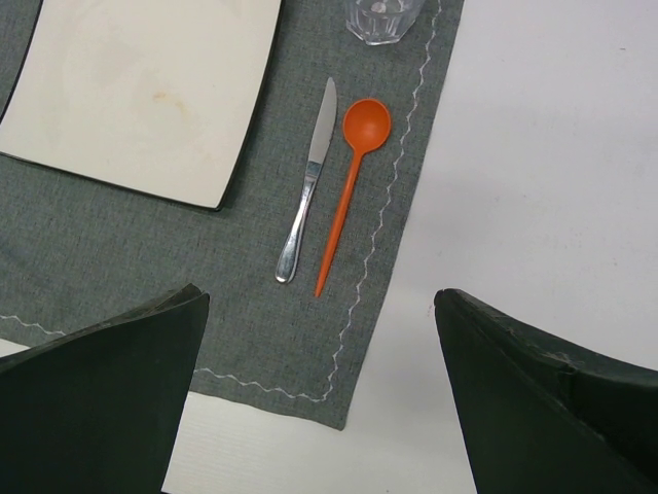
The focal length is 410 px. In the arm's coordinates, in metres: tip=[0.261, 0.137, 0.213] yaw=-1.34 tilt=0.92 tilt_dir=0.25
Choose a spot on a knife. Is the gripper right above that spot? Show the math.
Knife: pixel (286, 267)
Going straight down, the gripper lands at: (329, 276)
Gap right in the image ≈ -0.037 m
Gap up in the image ≈ 0.008 m
Image right, in the arm's axes = (cos(yaw), sin(yaw)) = (cos(-1.34), sin(-1.34)) = (0.229, -0.973)
Image up, in the arm's axes = (-sin(yaw), cos(yaw)) = (0.973, 0.229)
Move = gap right * image right + gap up * image up = -0.037 * (0.229, -0.973) + 0.008 * (0.973, 0.229) = (-0.001, 0.038) m
Goal = tip + move = (0.261, 0.137) + (-0.001, 0.038) = (0.260, 0.175) m
Distance to move = sqrt((-0.001)^2 + 0.038^2) = 0.038 m
Lined up (within 0.02 m)? 0.038 >= 0.02, so no
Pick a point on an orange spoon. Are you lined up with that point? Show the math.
Orange spoon: pixel (366, 124)
Going straight down, the gripper lands at: (329, 276)
Gap right in the image ≈ 0.032 m
Gap up in the image ≈ 0.132 m
Image right, in the arm's axes = (cos(yaw), sin(yaw)) = (cos(-1.34), sin(-1.34)) = (0.229, -0.973)
Image up, in the arm's axes = (-sin(yaw), cos(yaw)) = (0.973, 0.229)
Move = gap right * image right + gap up * image up = 0.032 * (0.229, -0.973) + 0.132 * (0.973, 0.229) = (0.136, -0.001) m
Goal = tip + move = (0.261, 0.137) + (0.136, -0.001) = (0.397, 0.136) m
Distance to move = sqrt(0.136^2 + (-0.001)^2) = 0.136 m
Lined up (within 0.02 m)? 0.136 >= 0.02, so no
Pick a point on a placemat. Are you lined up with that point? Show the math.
Placemat: pixel (89, 249)
Going straight down, the gripper lands at: (329, 276)
Gap right in the image ≈ -0.215 m
Gap up in the image ≈ 0.022 m
Image right, in the arm's axes = (cos(yaw), sin(yaw)) = (cos(-1.34), sin(-1.34)) = (0.229, -0.973)
Image up, in the arm's axes = (-sin(yaw), cos(yaw)) = (0.973, 0.229)
Move = gap right * image right + gap up * image up = -0.215 * (0.229, -0.973) + 0.022 * (0.973, 0.229) = (-0.028, 0.214) m
Goal = tip + move = (0.261, 0.137) + (-0.028, 0.214) = (0.233, 0.351) m
Distance to move = sqrt((-0.028)^2 + 0.214^2) = 0.216 m
Lined up (within 0.02 m)? 0.216 >= 0.02, so no
